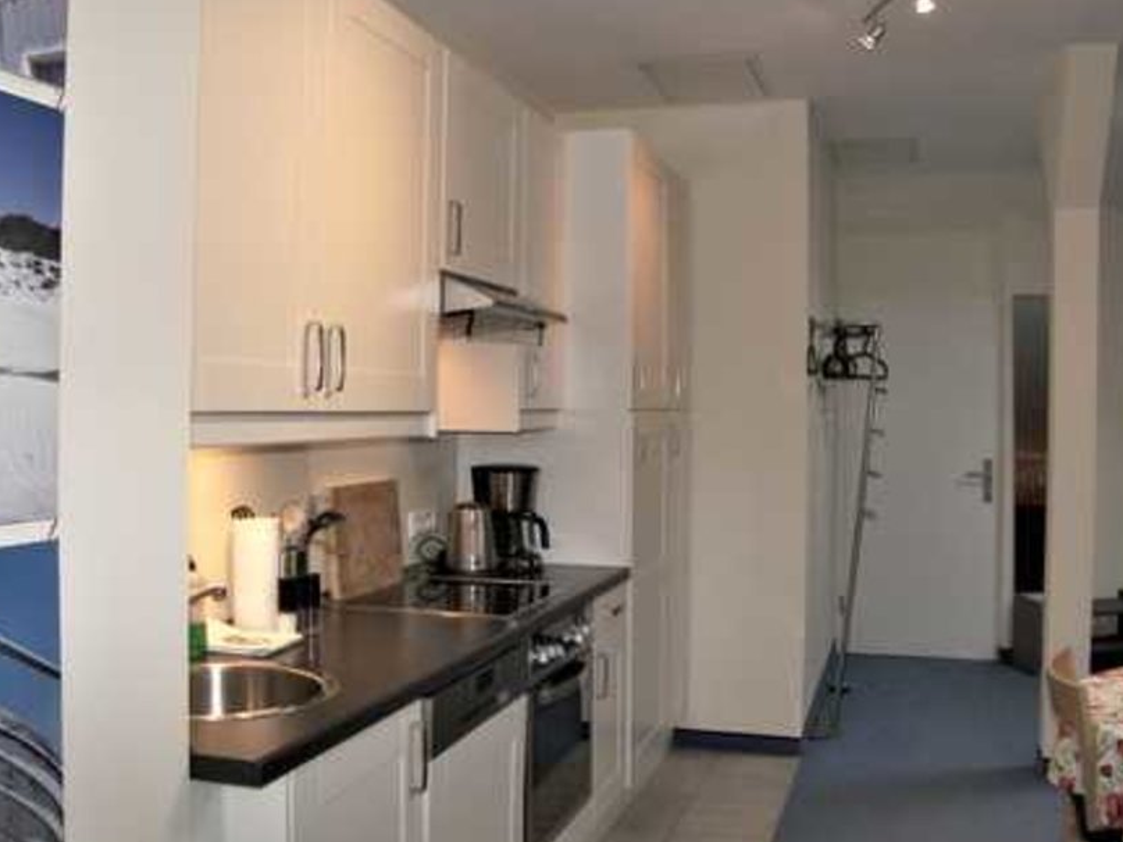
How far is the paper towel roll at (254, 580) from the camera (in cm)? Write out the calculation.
Edges: (254, 513), (251, 632)
Real span ≈ 27.4 cm
Span in the image = √((254 − 251)² + (632 − 513)²) = 119 px
Focal length ≈ 1160 px
Depth = focal length × real span ÷ span in the image = 1160 × 27.4 ÷ 119 = 267.1 cm
